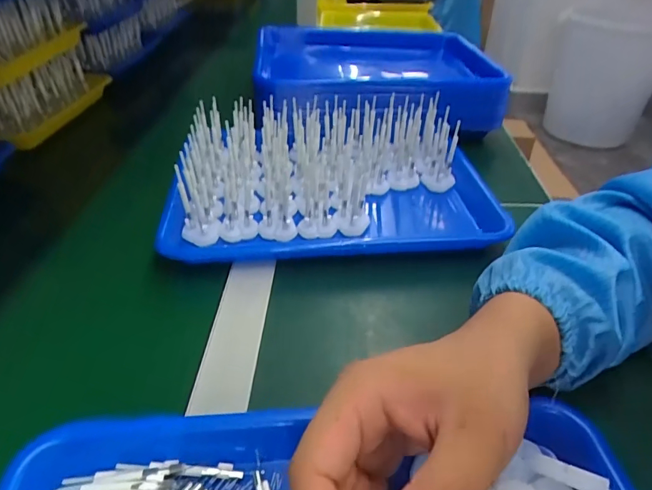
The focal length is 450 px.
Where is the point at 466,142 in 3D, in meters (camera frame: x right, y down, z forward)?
(0.190, -0.138, 0.614)

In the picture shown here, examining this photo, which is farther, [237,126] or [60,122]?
[60,122]

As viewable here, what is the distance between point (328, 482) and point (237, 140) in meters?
0.42

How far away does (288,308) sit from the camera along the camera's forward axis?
1.261 feet

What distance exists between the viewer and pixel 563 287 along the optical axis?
26.4 cm

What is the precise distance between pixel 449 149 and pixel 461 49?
43.5 centimetres

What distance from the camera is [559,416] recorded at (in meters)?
0.28

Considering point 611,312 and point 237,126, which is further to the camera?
point 237,126

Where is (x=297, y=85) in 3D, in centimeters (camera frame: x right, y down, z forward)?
(-3.4, -19.0, 54.3)

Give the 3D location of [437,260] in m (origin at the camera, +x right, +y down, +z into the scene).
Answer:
(0.108, 0.015, 0.441)

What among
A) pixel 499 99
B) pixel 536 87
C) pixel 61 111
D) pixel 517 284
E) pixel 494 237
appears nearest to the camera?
pixel 517 284

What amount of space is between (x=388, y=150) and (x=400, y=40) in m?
0.34

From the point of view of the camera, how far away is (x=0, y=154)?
0.54m

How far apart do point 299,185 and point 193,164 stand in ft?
0.38

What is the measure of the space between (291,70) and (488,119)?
0.38 meters

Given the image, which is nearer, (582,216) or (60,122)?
(582,216)

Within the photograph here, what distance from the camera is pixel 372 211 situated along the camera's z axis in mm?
501

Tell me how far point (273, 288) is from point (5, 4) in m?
0.52

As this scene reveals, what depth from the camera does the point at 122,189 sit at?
877mm

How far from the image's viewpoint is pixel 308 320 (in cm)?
37.7

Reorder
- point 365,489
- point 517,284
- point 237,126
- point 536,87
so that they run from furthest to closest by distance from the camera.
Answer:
1. point 536,87
2. point 237,126
3. point 517,284
4. point 365,489

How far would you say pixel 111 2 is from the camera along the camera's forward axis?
0.79 meters

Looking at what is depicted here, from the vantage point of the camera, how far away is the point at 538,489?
246 millimetres
